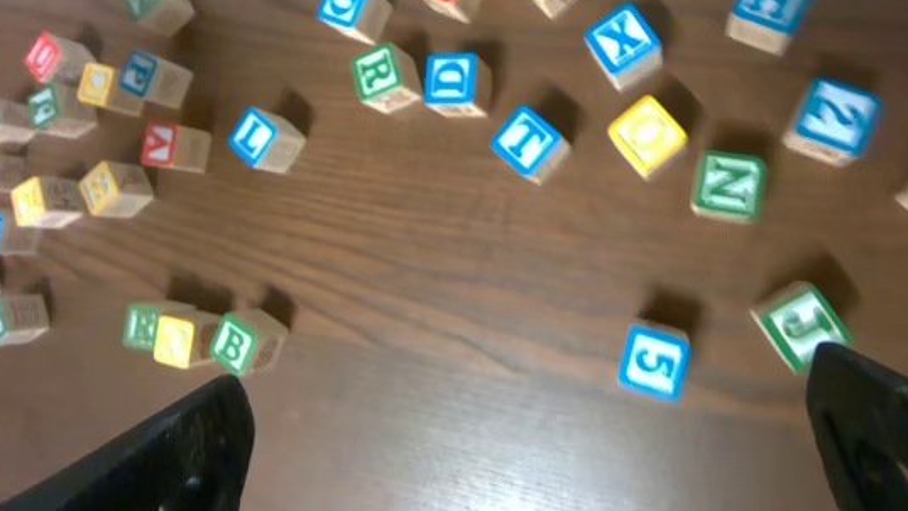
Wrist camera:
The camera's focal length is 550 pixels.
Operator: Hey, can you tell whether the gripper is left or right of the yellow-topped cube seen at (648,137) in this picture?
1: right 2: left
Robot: 2: left
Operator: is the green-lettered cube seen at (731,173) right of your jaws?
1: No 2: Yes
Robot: 2: Yes
